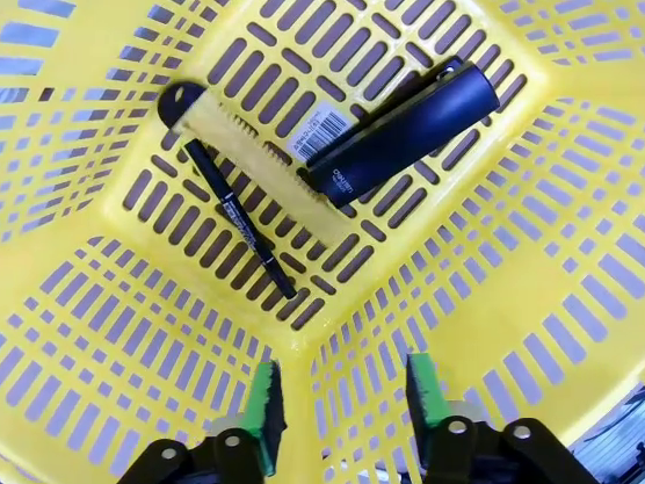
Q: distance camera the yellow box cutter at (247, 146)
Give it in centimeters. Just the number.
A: 25.0
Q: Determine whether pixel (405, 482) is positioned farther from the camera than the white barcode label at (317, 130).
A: No.
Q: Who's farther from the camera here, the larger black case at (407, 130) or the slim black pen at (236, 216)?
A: slim black pen
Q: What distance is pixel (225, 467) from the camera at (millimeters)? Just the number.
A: 96
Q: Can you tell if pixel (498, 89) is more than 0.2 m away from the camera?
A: Yes.
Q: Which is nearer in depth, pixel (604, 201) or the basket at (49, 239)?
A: pixel (604, 201)
